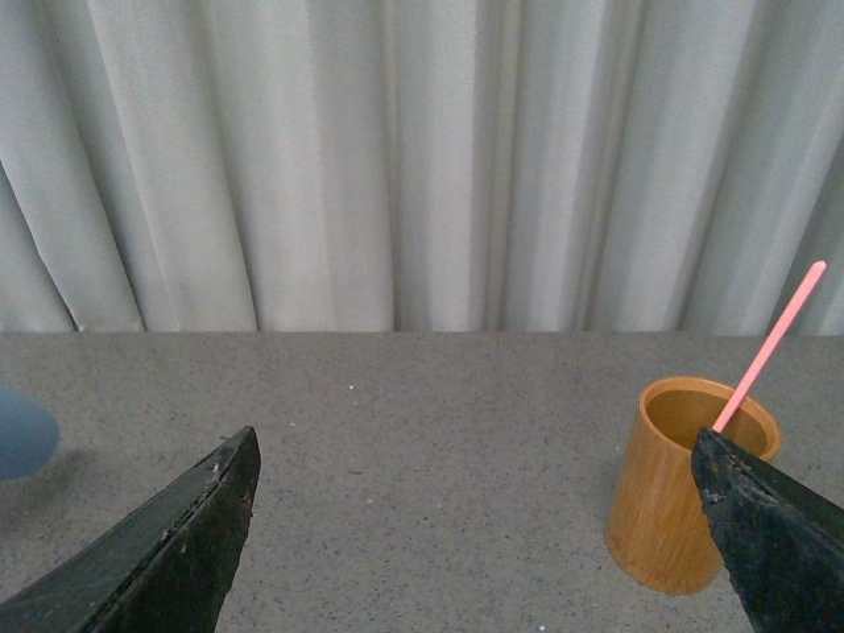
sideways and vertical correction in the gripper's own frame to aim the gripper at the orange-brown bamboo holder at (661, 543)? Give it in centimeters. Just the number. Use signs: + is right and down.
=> +14.8, +22.7
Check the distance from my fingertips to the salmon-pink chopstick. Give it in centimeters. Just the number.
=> 32.9
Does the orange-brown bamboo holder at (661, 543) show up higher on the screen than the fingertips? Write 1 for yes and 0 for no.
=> 0
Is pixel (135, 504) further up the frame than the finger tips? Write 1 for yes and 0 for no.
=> 0
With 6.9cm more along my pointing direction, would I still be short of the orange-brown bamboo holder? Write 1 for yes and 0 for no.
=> 1
